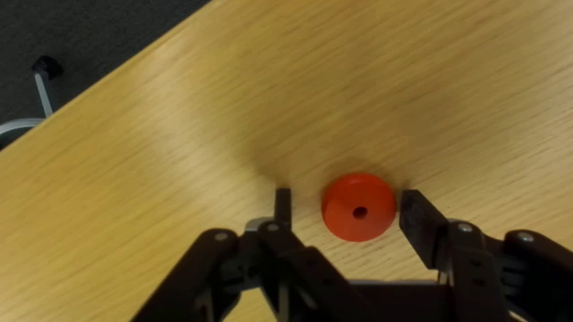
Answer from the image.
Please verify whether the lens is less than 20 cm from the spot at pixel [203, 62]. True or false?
true
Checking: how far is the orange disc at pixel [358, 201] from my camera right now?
roughly 15.7 cm
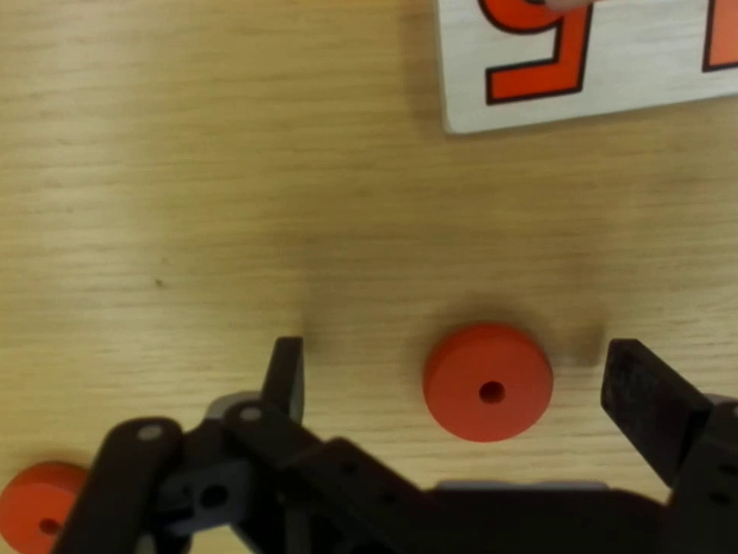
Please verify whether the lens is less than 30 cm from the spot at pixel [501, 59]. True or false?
true
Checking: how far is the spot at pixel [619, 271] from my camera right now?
roughly 16.0 cm
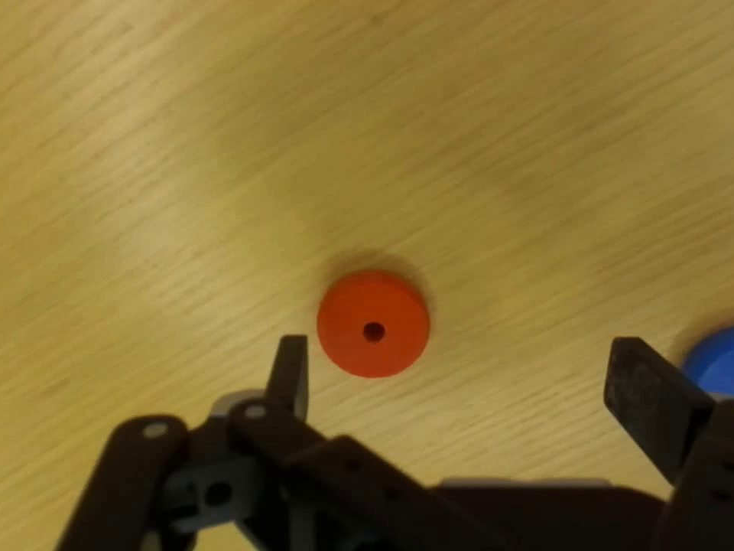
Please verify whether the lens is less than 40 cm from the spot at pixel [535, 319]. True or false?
true
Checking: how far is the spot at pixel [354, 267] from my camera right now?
roughly 18.5 cm
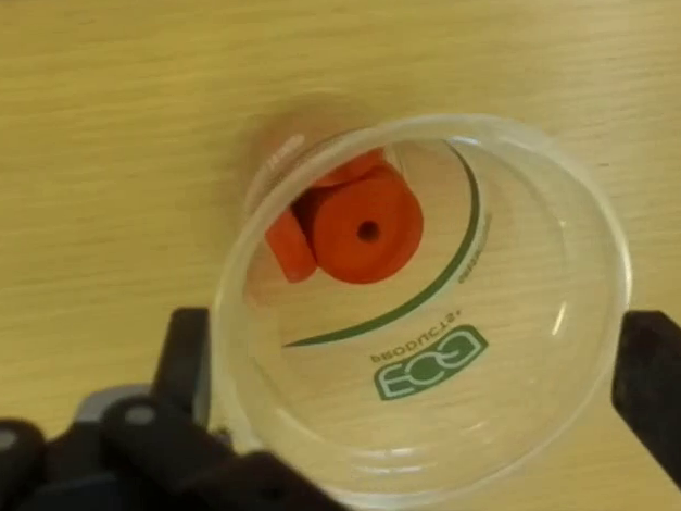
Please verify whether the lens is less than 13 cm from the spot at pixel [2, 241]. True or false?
false
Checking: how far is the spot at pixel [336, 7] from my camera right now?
roughly 25.2 cm
